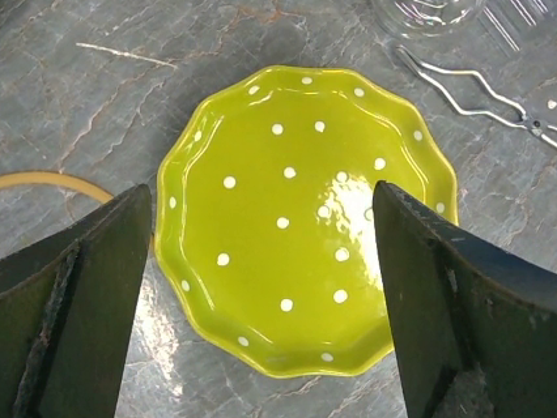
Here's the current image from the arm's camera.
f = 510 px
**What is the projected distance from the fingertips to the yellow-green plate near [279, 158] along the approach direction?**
12.2 centimeters

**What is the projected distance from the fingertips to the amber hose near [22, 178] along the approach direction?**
10.4 centimeters

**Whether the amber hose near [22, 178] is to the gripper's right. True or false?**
false

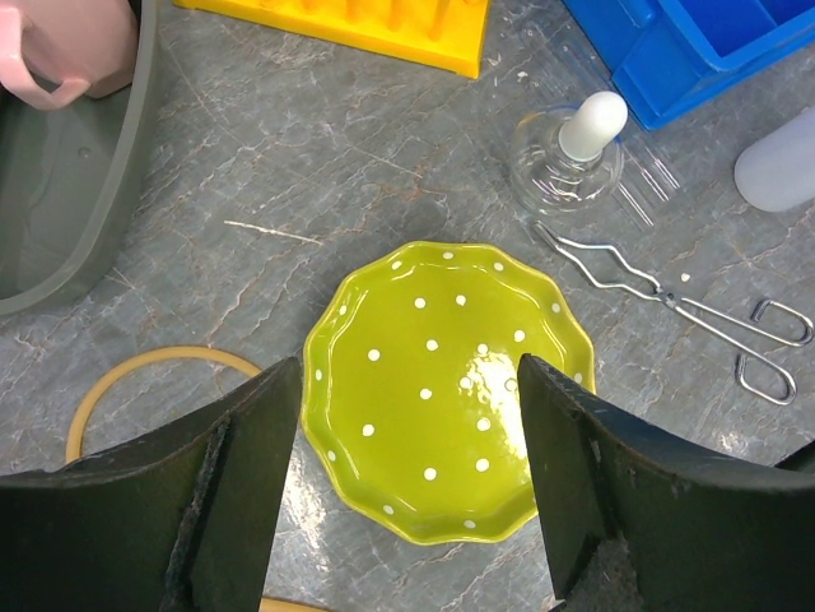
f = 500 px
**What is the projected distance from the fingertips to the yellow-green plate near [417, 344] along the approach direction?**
11.5 centimeters

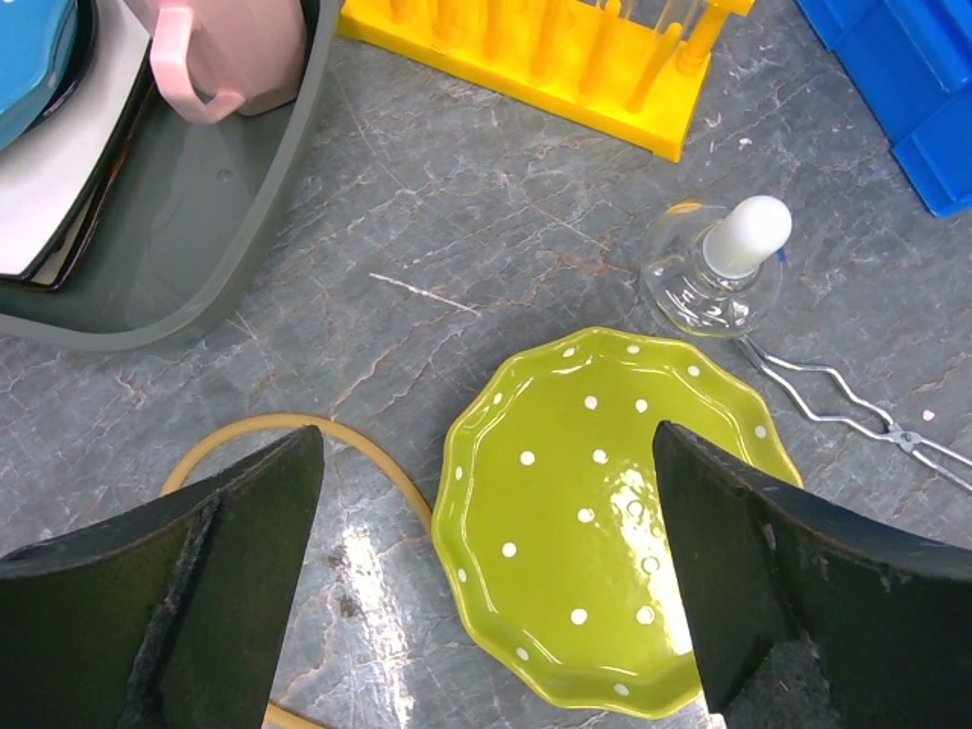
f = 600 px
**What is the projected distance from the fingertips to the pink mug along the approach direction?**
23.1 centimeters

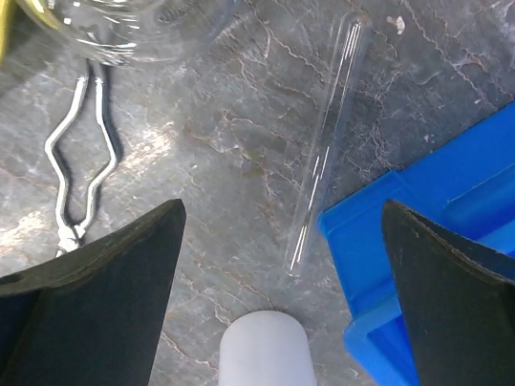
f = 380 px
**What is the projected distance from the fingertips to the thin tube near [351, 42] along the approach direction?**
8.0 centimeters

